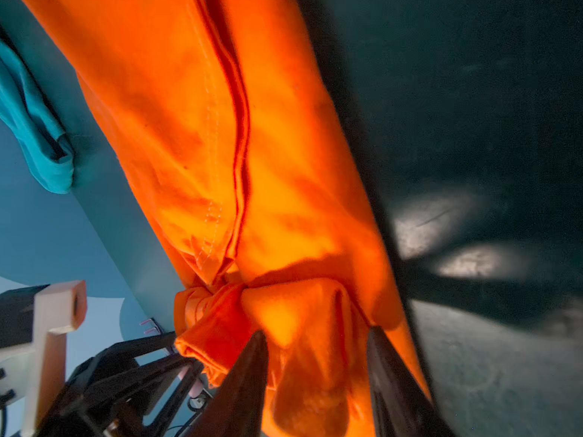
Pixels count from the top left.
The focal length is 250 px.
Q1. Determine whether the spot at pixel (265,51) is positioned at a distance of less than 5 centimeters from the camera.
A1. no

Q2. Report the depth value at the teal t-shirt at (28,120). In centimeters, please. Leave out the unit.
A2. 34.5

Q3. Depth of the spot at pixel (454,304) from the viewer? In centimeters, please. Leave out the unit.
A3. 8.3

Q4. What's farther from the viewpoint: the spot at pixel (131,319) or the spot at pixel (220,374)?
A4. spot at pixel (131,319)

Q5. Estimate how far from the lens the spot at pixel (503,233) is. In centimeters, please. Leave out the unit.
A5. 6.4

